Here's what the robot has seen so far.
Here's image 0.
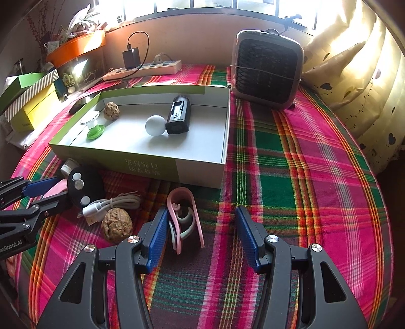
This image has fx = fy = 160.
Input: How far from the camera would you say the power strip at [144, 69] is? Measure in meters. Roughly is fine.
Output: 0.35 m.
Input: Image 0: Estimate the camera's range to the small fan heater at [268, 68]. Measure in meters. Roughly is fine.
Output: 0.18 m.
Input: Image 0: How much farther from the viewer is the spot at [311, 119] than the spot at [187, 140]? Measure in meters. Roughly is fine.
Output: 0.05 m.
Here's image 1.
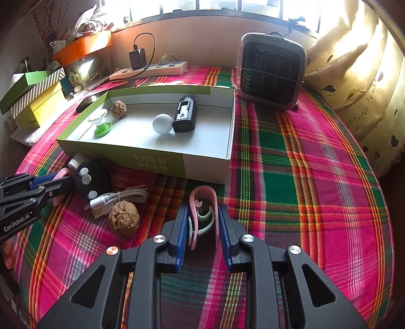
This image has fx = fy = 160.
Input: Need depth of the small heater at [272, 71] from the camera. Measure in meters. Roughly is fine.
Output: 0.19 m.
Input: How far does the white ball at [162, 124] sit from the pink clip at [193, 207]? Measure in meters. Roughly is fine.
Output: 0.11 m.
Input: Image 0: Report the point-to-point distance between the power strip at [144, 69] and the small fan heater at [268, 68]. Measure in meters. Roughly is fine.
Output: 0.34 m.
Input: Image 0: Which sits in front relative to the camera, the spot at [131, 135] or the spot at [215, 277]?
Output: The spot at [215, 277].
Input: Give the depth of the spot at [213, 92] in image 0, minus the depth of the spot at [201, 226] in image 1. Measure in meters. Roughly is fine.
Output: 0.09 m.
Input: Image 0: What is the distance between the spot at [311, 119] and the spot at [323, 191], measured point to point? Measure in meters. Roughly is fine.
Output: 0.17 m.
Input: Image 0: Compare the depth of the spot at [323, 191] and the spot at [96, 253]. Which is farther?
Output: The spot at [323, 191].
